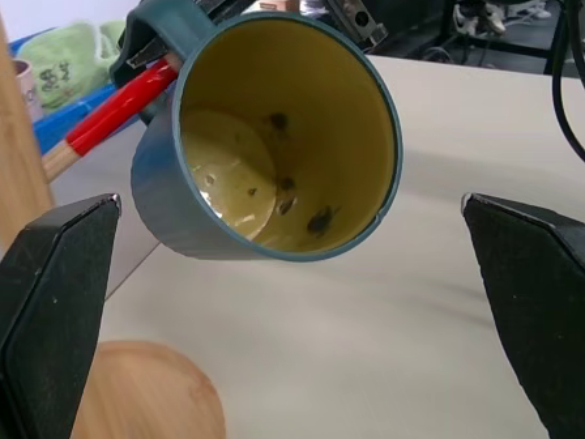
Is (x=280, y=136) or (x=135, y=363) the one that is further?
(x=135, y=363)

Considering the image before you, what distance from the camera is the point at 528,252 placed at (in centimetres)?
8.6

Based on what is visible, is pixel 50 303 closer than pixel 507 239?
Yes

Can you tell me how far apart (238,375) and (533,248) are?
0.799 ft

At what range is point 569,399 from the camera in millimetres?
76

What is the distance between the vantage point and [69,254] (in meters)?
0.074

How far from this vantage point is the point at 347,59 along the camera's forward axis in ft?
0.511

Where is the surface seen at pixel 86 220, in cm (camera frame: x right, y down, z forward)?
(-3.5, 0.0, 8.5)

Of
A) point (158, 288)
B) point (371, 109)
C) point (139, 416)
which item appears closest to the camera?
point (371, 109)

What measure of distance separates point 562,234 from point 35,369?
7.5cm

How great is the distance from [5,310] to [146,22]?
0.126 meters

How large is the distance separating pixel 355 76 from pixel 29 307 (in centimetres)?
12.3

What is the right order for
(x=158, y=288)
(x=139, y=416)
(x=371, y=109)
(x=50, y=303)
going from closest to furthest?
(x=50, y=303) → (x=371, y=109) → (x=139, y=416) → (x=158, y=288)

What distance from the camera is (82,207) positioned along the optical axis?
0.090m

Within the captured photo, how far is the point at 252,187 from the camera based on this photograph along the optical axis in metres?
0.196

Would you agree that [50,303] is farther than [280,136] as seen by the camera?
No

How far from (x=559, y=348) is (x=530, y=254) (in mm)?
15

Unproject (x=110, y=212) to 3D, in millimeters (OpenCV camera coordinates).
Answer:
(-36, -1, 99)

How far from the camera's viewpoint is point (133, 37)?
17.1 cm

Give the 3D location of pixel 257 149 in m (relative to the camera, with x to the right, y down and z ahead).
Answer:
(-0.014, -0.027, 0.197)

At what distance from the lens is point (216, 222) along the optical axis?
12.6cm

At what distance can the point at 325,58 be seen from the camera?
0.159 meters
